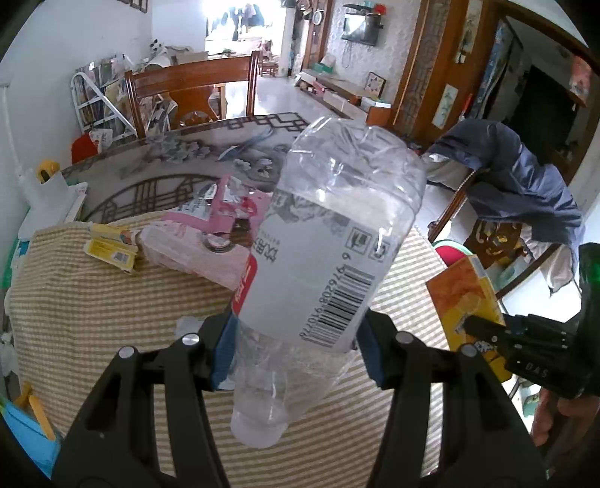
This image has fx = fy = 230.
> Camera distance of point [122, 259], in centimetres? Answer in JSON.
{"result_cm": 25.5}
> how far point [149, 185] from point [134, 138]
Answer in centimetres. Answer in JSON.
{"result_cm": 68.6}
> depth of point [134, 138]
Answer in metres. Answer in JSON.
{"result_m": 0.790}
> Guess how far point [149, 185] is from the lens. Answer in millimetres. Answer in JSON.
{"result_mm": 397}
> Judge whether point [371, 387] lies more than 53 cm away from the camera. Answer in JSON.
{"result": false}
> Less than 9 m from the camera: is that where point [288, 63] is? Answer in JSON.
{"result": true}
